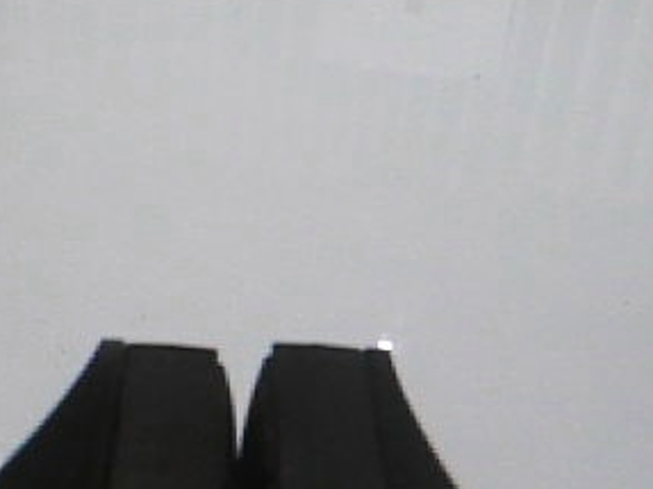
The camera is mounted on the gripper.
[INFO] foreground pick, the surface at (108, 289) vs the surface at (103, 358): The surface at (103, 358).
[INFO] Euclidean the surface at (108, 289)–the surface at (164, 362): 33.2 centimetres.
[INFO] the surface at (130, 431) range from camera: 9.8 centimetres.
[INFO] depth of the surface at (613, 294): 46.9 centimetres.
[INFO] the surface at (540, 153) → the surface at (130, 431) length: 50.5 centimetres.
[INFO] the surface at (164, 362) distance from viewpoint: 11.0 centimetres.
[INFO] the surface at (540, 153) camera depth: 58.3 centimetres.
[INFO] the surface at (71, 176) range from camera: 51.2 centimetres.
